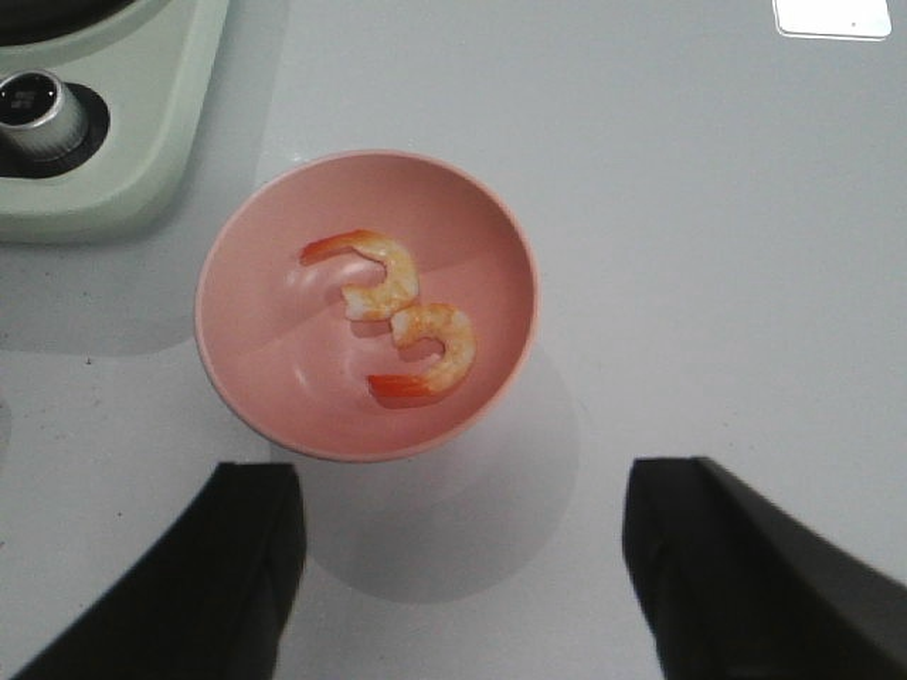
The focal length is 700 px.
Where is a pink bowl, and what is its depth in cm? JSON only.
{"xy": [285, 357], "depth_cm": 31.0}
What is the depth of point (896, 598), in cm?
7.6
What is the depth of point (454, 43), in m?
0.404
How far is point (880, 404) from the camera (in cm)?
31.5
